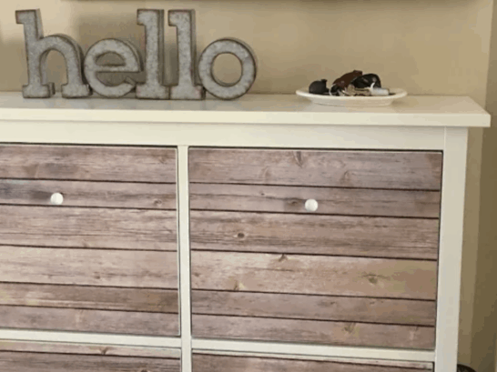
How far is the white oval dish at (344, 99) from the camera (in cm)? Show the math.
Opposite edges: (297, 96), (407, 95)
Actual size: about 22.0 cm
Apparent size = sqrt((407 - 297)^2 + (96 - 95)^2) = 110 px
Focal length: about 920 px
Depth = focal length * actual size / apparent size = 920 * 22.0 / 110 = 184.0 cm
